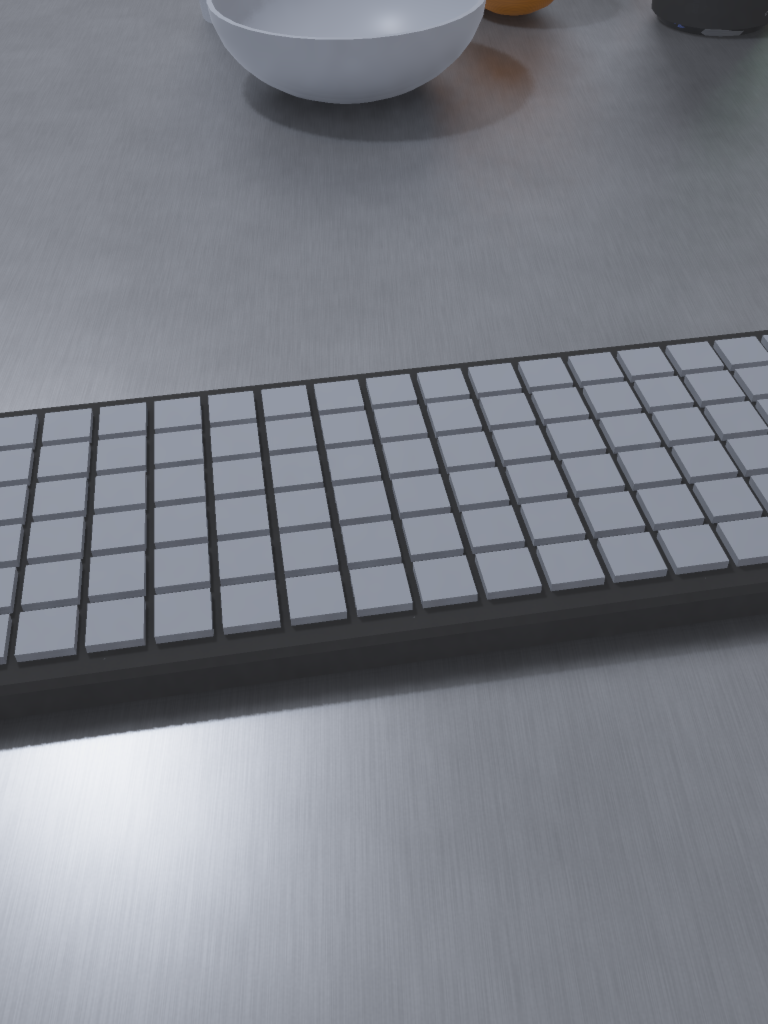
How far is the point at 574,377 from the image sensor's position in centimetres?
38.3

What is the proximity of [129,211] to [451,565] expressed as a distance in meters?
0.30

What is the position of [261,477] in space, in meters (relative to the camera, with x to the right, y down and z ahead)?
(-0.040, -0.011, 0.340)

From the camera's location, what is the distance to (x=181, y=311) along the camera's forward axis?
1.467 ft

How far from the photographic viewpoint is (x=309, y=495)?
1.092 ft

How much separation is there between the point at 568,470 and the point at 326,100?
0.35 m

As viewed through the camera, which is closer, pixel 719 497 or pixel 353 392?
pixel 719 497

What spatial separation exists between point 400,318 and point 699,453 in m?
0.15

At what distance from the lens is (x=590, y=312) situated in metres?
0.44

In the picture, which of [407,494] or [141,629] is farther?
[407,494]

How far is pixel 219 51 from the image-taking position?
0.68 meters

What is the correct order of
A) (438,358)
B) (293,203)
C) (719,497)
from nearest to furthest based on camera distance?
(719,497)
(438,358)
(293,203)

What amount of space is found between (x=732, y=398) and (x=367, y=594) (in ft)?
0.52

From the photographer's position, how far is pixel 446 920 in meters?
0.25

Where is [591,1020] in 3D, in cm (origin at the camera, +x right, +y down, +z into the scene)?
(4.6, 11.2, 22.9)

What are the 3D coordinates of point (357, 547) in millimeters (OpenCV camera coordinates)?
(-8, 11, 315)

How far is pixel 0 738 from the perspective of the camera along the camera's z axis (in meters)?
0.29

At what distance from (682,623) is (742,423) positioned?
8.6 cm

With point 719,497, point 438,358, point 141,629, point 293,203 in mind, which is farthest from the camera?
point 293,203

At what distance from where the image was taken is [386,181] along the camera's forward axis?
53.6 cm

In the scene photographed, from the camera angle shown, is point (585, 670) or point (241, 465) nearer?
point (585, 670)

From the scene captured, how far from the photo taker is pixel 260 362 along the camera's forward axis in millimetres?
418

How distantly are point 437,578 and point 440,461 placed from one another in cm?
5.7
